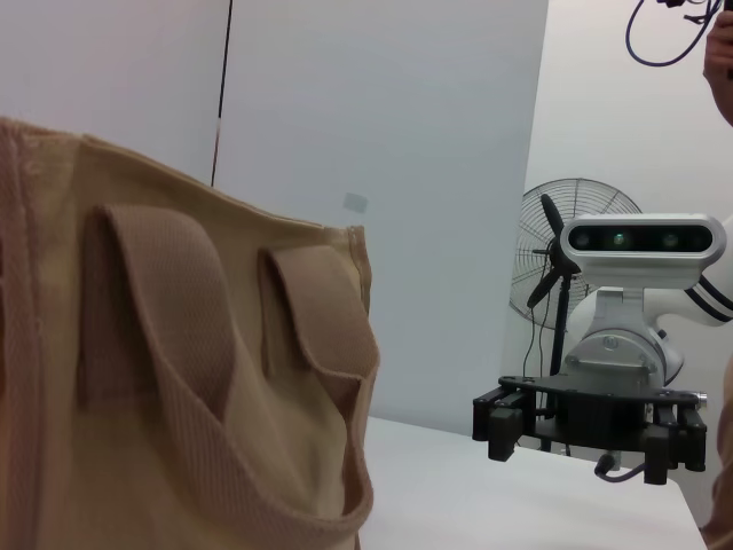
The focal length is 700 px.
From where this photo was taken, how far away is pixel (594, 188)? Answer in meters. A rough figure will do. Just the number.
2.39
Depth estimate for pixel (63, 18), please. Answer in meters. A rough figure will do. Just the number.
0.62
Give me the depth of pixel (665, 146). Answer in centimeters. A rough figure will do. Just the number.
231
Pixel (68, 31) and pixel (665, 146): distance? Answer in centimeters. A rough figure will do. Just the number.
212
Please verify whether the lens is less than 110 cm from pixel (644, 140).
No
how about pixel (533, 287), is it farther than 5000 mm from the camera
No
